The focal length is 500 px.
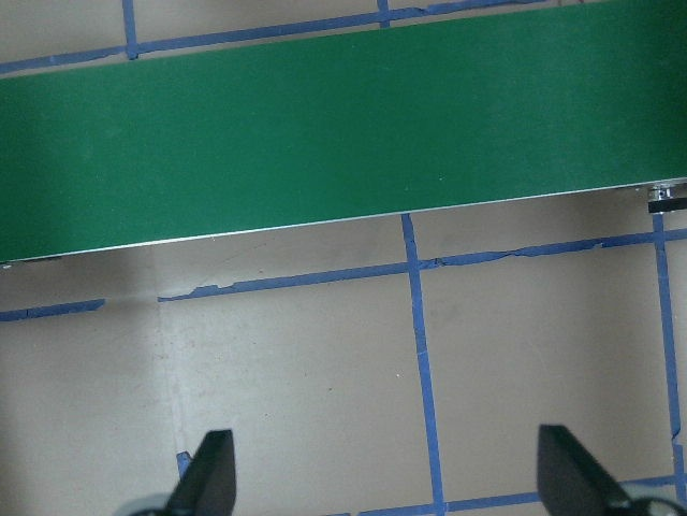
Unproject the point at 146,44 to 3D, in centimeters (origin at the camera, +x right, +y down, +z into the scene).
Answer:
(-19.3, -20.4, 47.6)

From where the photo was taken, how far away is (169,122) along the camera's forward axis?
1.346 ft

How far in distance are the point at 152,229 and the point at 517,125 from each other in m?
0.312

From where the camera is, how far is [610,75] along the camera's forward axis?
405 millimetres

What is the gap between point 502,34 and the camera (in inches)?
15.90

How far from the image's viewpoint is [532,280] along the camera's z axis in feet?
1.585

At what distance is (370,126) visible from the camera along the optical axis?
40.7cm

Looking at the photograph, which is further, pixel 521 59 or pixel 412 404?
pixel 412 404

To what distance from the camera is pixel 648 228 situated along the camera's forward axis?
1.575 feet

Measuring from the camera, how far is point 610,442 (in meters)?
0.489

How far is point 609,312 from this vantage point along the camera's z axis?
0.484 m

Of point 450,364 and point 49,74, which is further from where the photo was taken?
point 450,364

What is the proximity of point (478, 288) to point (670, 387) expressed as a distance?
0.214 m

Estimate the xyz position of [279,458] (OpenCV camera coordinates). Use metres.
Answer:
(-0.068, 0.200, 0.493)

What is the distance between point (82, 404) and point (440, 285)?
1.227 feet

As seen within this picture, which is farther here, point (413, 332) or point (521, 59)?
point (413, 332)

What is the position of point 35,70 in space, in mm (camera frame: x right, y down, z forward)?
(-303, -181, 480)

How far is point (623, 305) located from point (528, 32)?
272 mm

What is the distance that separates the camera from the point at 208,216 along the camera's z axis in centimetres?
41.0

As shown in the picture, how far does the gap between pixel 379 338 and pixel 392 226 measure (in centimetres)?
11.0

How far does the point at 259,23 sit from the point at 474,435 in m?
0.452
